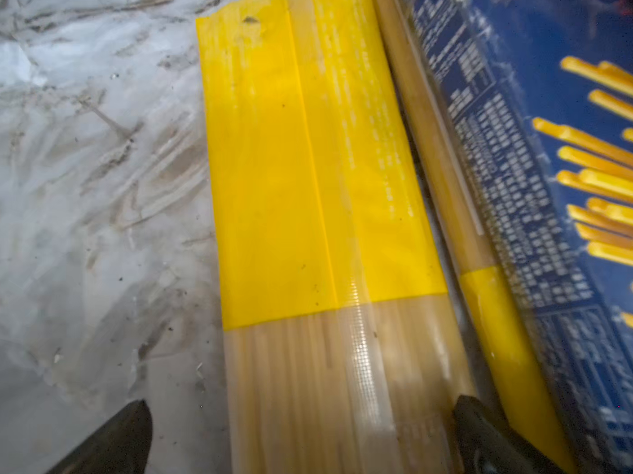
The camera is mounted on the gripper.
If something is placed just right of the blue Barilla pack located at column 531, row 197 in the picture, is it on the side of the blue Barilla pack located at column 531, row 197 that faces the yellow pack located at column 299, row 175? no
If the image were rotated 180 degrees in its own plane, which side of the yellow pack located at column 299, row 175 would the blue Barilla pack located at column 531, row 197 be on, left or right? left
